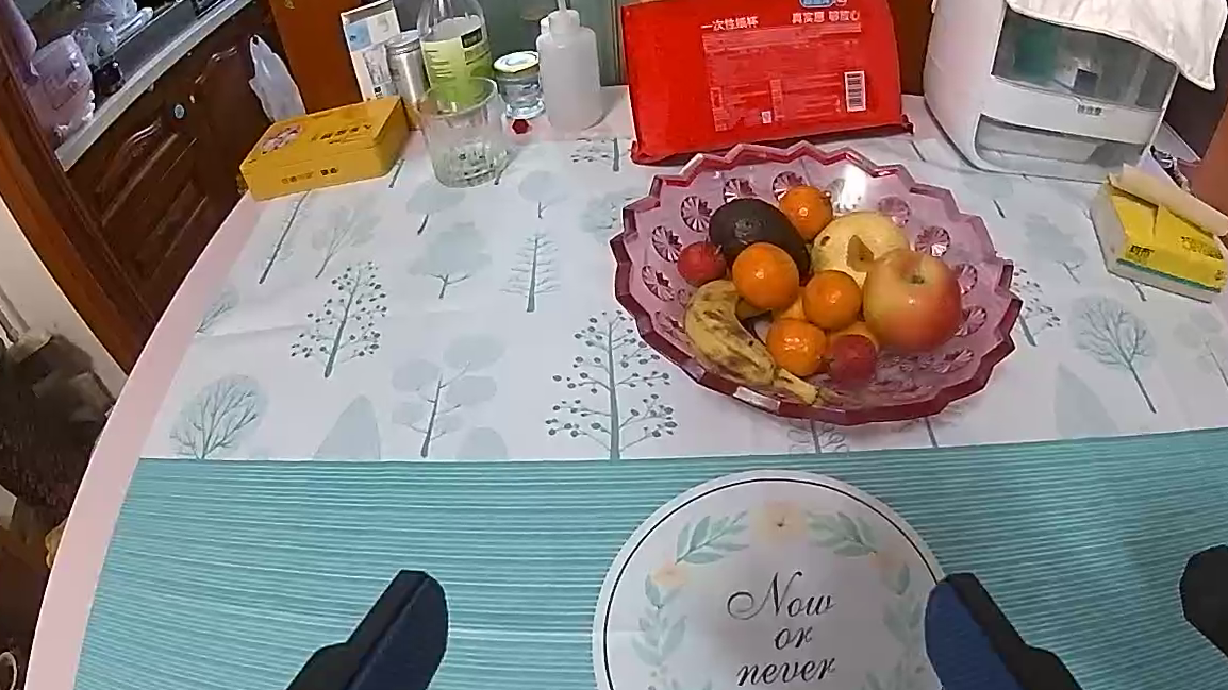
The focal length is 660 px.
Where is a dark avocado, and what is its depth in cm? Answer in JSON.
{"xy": [752, 225], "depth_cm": 44.9}
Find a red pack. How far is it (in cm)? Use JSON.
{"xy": [763, 71], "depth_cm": 54.8}
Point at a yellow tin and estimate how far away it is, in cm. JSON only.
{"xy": [327, 146], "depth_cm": 58.2}
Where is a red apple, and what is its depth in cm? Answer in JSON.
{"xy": [912, 298], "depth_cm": 39.1}
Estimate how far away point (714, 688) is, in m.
0.323
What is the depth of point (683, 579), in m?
0.361
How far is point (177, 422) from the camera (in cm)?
42.8
